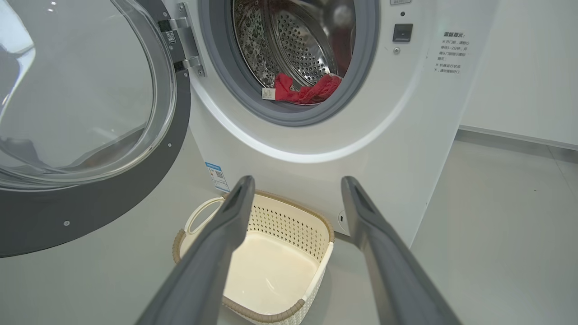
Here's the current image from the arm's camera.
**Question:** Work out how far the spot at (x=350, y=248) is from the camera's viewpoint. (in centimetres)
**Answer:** 52.8

